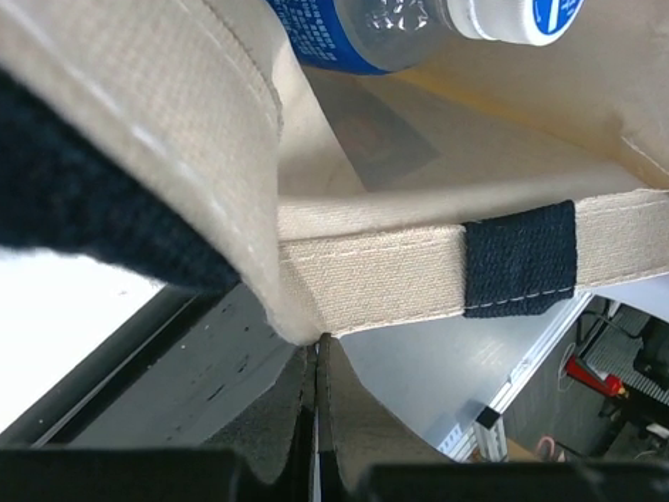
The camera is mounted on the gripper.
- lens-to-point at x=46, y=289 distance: 285 millimetres
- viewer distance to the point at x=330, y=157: 167 millimetres
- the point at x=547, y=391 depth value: 3169 millimetres
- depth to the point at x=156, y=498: 31 millimetres
